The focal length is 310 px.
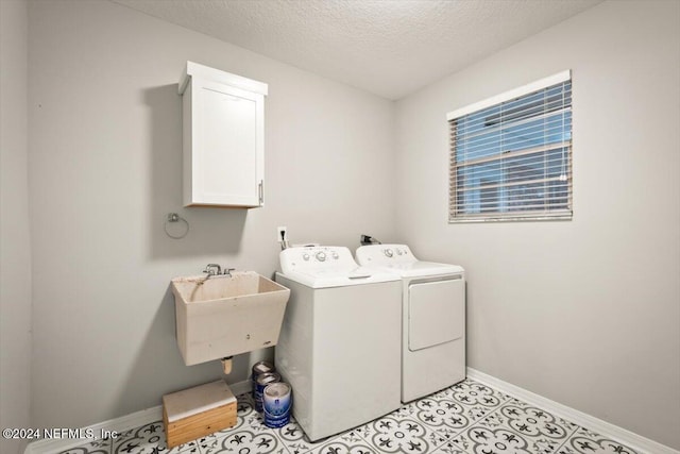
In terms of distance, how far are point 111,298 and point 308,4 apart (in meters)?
2.11

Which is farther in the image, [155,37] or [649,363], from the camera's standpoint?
[155,37]

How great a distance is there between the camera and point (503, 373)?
7.50 ft

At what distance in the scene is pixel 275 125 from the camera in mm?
2451

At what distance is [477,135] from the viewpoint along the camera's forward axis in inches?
98.8

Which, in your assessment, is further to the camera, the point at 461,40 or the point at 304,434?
the point at 461,40

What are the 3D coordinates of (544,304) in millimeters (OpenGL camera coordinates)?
(1378, -523, -2070)

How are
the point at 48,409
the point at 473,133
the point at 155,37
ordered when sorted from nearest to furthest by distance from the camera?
the point at 48,409 → the point at 155,37 → the point at 473,133

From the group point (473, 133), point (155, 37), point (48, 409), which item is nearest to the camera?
point (48, 409)

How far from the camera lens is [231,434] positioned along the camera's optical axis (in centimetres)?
180

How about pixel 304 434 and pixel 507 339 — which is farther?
pixel 507 339

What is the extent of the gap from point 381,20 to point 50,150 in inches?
81.9

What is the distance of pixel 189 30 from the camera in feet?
6.84

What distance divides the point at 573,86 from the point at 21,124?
10.2 feet

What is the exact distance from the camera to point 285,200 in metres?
2.49

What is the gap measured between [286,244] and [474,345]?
5.64 ft

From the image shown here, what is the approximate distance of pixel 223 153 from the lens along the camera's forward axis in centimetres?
190

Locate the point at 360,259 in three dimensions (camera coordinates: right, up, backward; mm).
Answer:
(172, -274, -2555)

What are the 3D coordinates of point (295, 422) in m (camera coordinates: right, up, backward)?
(-0.27, -1.22, -1.91)

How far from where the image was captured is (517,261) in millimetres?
2205

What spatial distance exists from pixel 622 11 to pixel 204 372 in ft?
11.1

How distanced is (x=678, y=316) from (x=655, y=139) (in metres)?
0.92

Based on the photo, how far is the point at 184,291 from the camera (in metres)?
1.93
